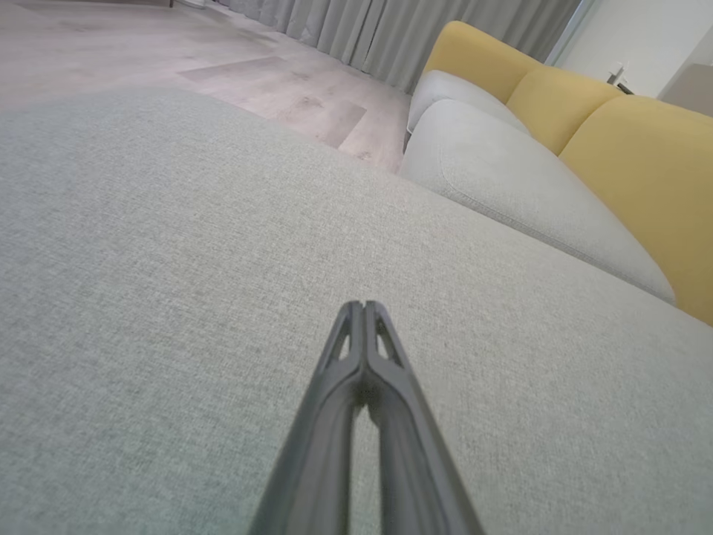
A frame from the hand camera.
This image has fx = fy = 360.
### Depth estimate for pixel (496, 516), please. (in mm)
151

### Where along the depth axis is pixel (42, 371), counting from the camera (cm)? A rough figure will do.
13

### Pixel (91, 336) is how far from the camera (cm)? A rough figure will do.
15

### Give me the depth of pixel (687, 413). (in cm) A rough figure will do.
25

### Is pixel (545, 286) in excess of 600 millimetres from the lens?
No.

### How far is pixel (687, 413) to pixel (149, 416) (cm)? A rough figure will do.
35

